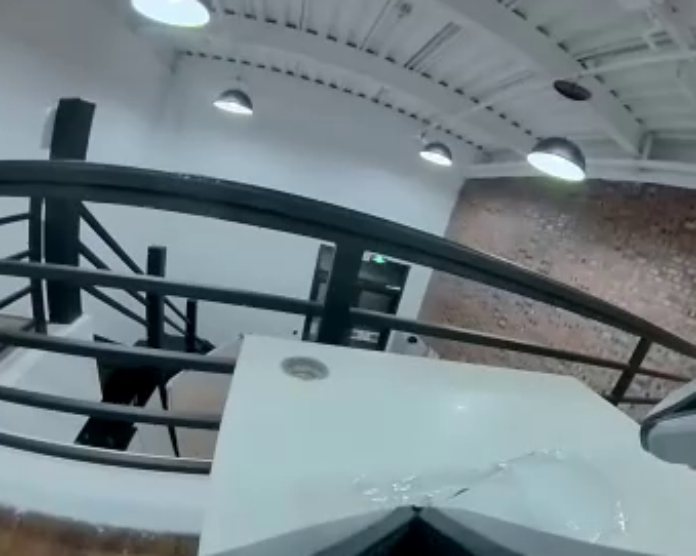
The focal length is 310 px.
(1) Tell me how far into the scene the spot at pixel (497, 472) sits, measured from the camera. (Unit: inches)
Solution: The z-distance from the camera to the spot at pixel (497, 472) is 11in.
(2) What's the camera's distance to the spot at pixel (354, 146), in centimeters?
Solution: The estimated depth of the spot at pixel (354, 146) from the camera is 558cm.
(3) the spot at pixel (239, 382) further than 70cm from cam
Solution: No
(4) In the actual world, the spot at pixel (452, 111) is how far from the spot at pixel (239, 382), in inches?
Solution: Between the spot at pixel (452, 111) and the spot at pixel (239, 382), the distance is 198in.
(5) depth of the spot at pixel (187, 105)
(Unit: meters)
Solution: Relative to the camera, the spot at pixel (187, 105) sits at a depth of 4.84m.
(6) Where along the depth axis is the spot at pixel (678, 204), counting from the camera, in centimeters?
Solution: The spot at pixel (678, 204) has a depth from the camera of 217cm.
